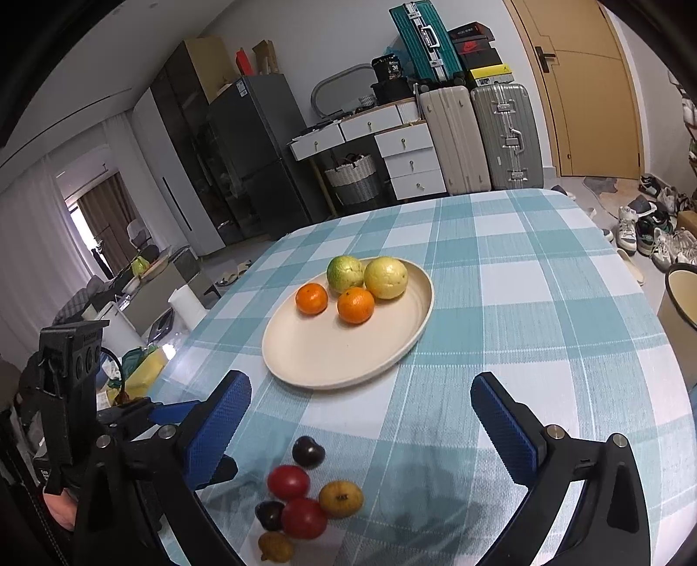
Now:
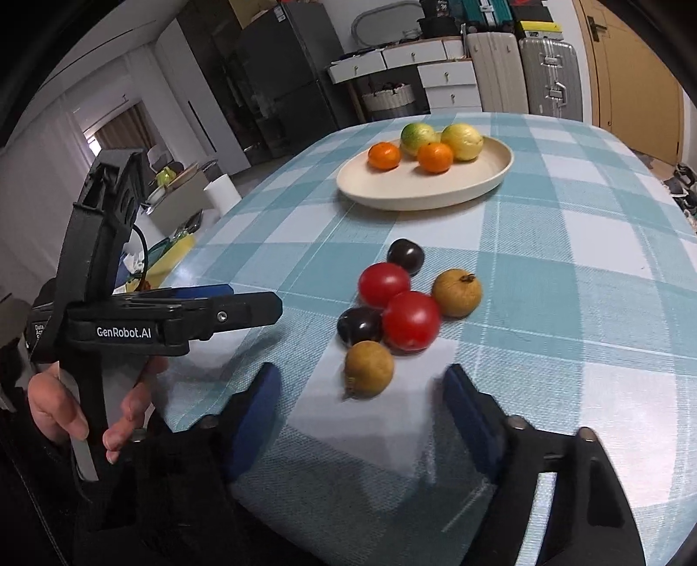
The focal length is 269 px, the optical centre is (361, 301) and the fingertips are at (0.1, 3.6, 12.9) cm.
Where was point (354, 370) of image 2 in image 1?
[264, 550]
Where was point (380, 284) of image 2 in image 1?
[284, 485]
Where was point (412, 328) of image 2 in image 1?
[303, 527]
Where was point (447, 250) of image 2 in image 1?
[350, 437]
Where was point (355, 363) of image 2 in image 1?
[263, 547]
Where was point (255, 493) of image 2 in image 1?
out of view
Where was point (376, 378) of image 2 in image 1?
[278, 557]
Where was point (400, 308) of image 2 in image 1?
[295, 510]
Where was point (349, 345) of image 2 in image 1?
[263, 529]
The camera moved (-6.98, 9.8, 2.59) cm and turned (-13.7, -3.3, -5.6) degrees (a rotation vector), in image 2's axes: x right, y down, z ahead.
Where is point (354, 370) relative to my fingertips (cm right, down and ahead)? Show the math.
Match in image 1: (264, 550)
Lens distortion: too large to triangulate
Estimated depth ≈ 12.7 cm
Right of the camera = (x − centre x) × depth ÷ focal length = (354 − 361) × 12.7 ÷ 269 = -0.3 cm
Down from the camera = (y − centre y) × depth ÷ focal length = (370 − 301) × 12.7 ÷ 269 = 3.3 cm
From the fingertips = (right, down, depth) − fingertips = (-0.3, 3.3, 12.7) − (0.1, 3.6, 12.9) = (-0.4, -0.3, -0.2) cm
Is that point where the fingertips would close? yes
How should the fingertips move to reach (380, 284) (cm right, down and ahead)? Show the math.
Match in image 1: (284, 485)
Lens distortion: too large to triangulate
Estimated depth ≈ 15.8 cm
Right of the camera = (x − centre x) × depth ÷ focal length = (380 − 361) × 15.8 ÷ 269 = 1.1 cm
Down from the camera = (y − centre y) × depth ÷ focal length = (284 − 301) × 15.8 ÷ 269 = -1.0 cm
From the fingertips = (right, down, depth) − fingertips = (1.1, -1.0, 15.8) − (0.1, 3.6, 12.9) = (1.0, -4.6, 2.9) cm
Is that point where the fingertips would close? no
